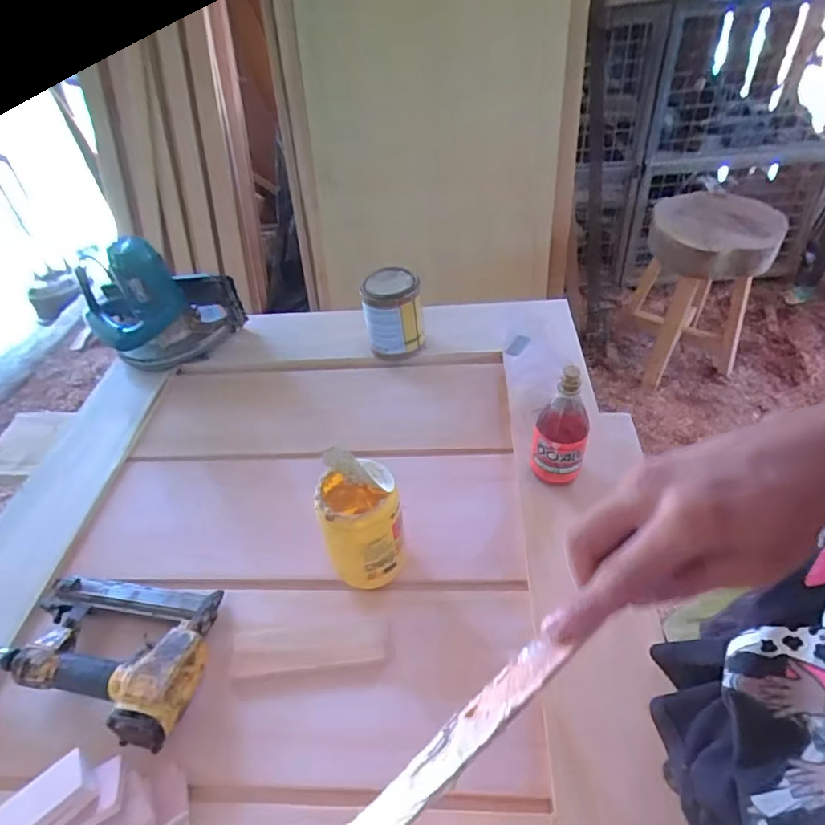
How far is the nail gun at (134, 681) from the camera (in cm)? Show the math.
Edges: (45, 600), (197, 688)
Real size ≈ 19.9 cm
Size in pixels = √((197 − 45)² + (688 − 600)²) = 176 px
Focal length ≈ 530 px
Distance from the camera = focal length × real size ÷ size in pixels = 530 × 19.9 ÷ 176 = 59.9 cm
